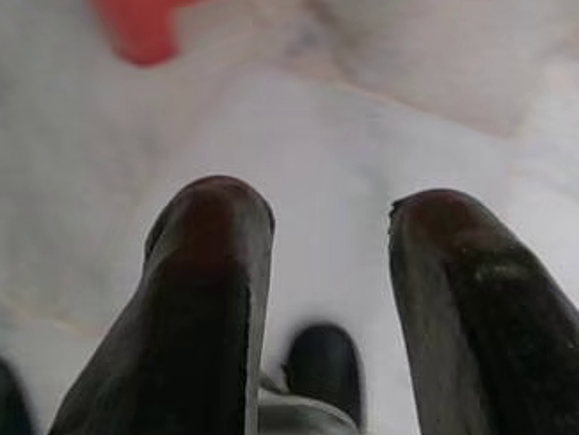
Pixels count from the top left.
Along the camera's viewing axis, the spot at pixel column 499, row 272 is 0.07 m out.
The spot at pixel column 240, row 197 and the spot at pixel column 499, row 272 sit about 0.03 m from each other.
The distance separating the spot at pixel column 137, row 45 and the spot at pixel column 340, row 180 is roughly 0.22 m.
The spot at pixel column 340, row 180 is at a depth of 0.66 m.
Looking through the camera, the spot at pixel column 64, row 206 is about 0.67 m away.
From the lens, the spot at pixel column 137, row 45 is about 0.63 m away.
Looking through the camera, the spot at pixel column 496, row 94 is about 0.65 m away.
